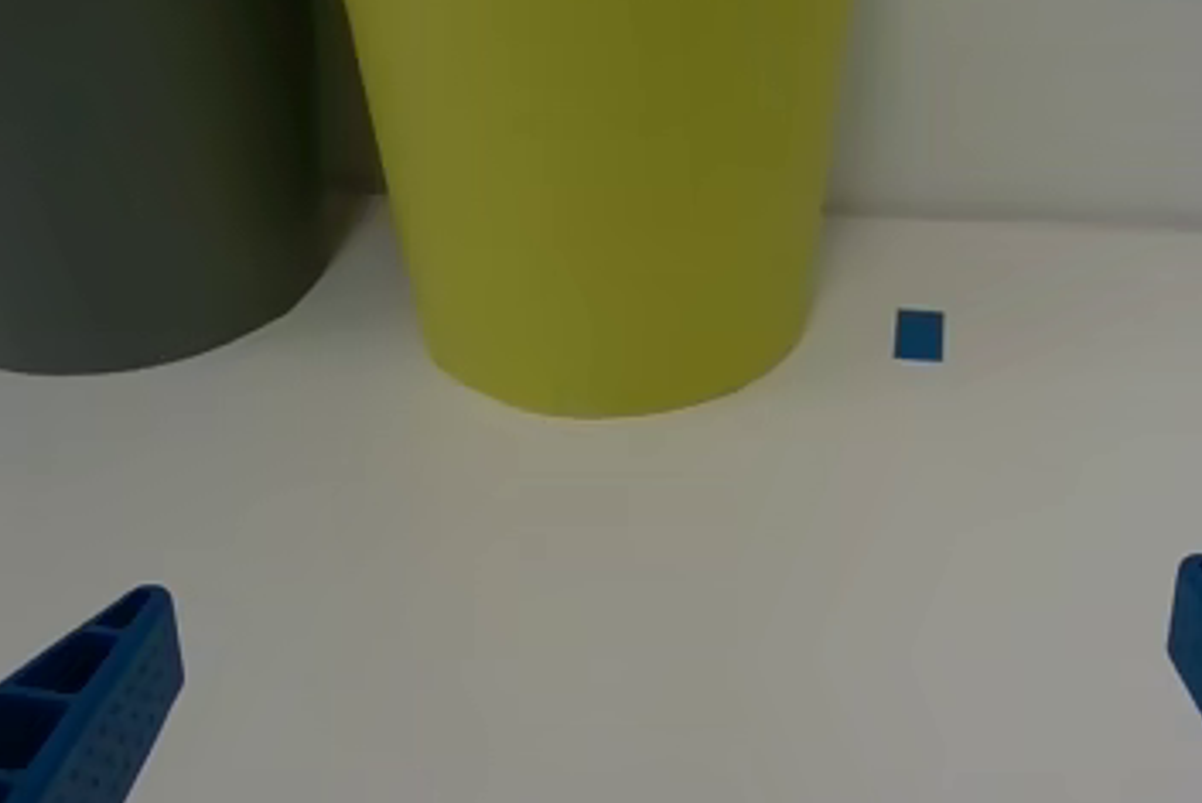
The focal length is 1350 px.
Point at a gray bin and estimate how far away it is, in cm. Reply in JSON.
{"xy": [87, 90], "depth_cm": 45.4}
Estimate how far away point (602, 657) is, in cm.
38.1
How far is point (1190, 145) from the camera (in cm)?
59.8
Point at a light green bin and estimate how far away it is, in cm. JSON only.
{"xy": [595, 90], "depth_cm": 41.8}
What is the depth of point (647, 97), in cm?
42.2
